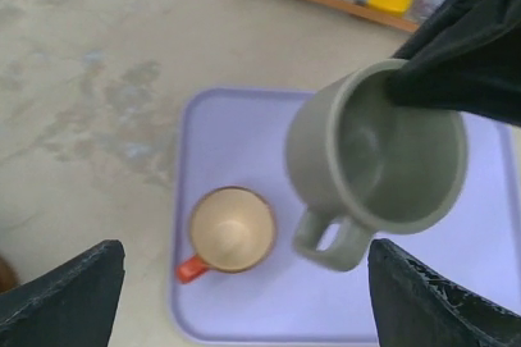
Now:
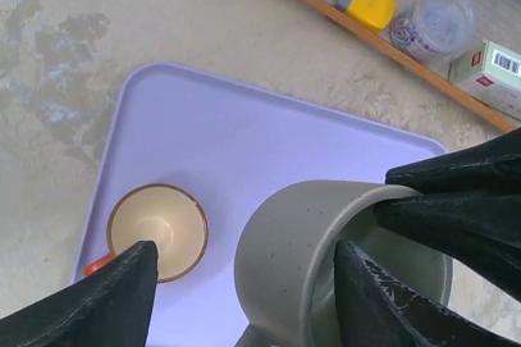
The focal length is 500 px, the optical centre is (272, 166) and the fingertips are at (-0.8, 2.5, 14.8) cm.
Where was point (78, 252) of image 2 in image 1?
[170, 264]
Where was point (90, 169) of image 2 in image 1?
[167, 191]
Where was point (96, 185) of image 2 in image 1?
[174, 202]
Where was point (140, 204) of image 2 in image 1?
[211, 210]
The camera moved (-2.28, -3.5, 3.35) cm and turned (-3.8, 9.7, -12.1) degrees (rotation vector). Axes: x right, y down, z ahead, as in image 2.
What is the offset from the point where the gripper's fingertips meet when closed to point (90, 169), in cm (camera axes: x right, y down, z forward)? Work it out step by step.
In image 1: (167, 191)
Lens distortion: small
Without the rotation = (167, 191) rotated by (3.8, -9.7, 12.1) degrees = (75, 125)
Parallax in y = 125 - 169 = -44 px
Pixels from centre = 125 - 166 = -41 px
Depth = (focal length * move down - pixels from centre * move ahead) / parallax = (500 * (-3.5) - (-41) * 3.35) / (-44) = (-1750 - (-137.35)) / (-44) = -1612.65 / (-44) = 36.7 cm
Right of the camera = (x - centre x) * depth / focal length = (90 - 272) * 36.7 / 500 = -13.4 cm
Down from the camera = (y - centre y) * depth / focal length = (169 - 166) * 36.7 / 500 = 0.2 cm
From the fingertips = (right, down, depth) - fingertips = (-13.4, 0.2, 36.7) - (-0.8, 2.5, 14.8) = (-12.6, -2.3, 21.9) cm
Would the fingertips close on that exact spot? no
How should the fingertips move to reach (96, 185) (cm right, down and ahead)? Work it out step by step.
In image 1: (174, 202)
Lens distortion: small
Without the rotation = (174, 202) rotated by (3.8, -9.7, 12.1) degrees = (81, 138)
Parallax in y = 138 - 185 = -47 px
Pixels from centre = 138 - 166 = -28 px
Depth = (focal length * move down - pixels from centre * move ahead) / parallax = (500 * (-3.5) - (-28) * 3.35) / (-47) = (-1750 - (-93.8)) / (-47) = -1656.2 / (-47) = 35.2 cm
Right of the camera = (x - centre x) * depth / focal length = (96 - 272) * 35.2 / 500 = -12.4 cm
Down from the camera = (y - centre y) * depth / focal length = (185 - 166) * 35.2 / 500 = 1.3 cm
From the fingertips = (right, down, depth) - fingertips = (-12.4, 1.3, 35.2) - (-0.8, 2.5, 14.8) = (-11.6, -1.2, 20.4) cm
Would the fingertips close on that exact spot? no
